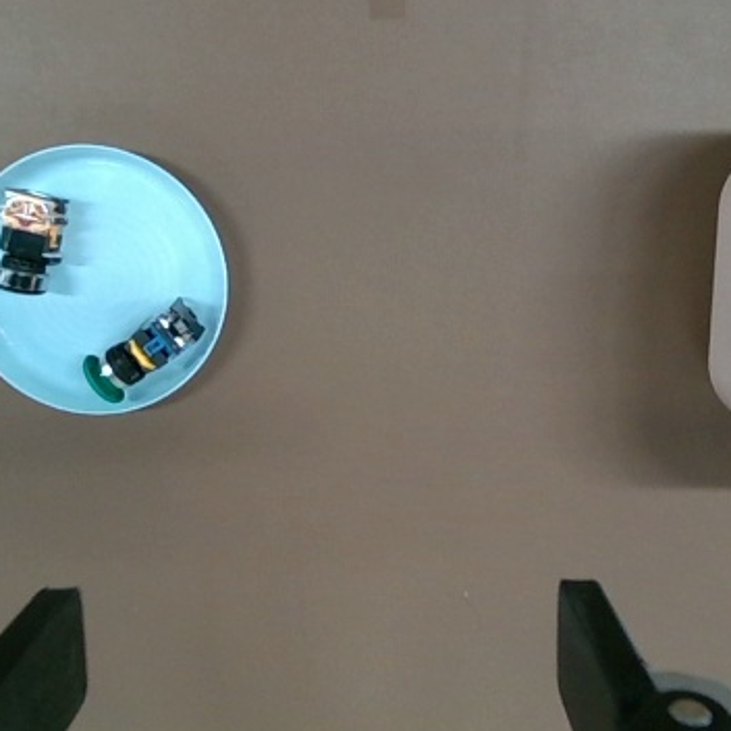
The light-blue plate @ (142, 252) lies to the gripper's left.
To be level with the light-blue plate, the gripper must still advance 398 mm.
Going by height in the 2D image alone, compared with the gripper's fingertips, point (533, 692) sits lower.
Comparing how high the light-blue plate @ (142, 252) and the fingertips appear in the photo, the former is higher.
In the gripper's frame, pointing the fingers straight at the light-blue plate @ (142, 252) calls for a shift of 152 mm to the left and 59 mm up.
